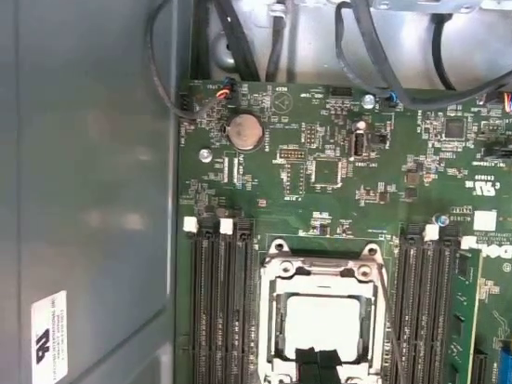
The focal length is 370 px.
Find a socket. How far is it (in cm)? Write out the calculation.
Location: (320, 270)
Endpoints: (260, 312), (386, 316)
Span in the image = √((386 - 260)² + (316 - 312)²) = 126 px
Physical span ≈ 7.9 cm
Distance from the camera = focal length × physical span / span in the image = 370 × 7.9 / 126 = 23.2 cm
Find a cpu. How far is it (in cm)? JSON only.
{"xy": [321, 321], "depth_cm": 22.2}
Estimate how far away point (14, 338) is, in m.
0.104
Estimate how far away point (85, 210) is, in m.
0.135
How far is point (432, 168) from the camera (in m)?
0.222
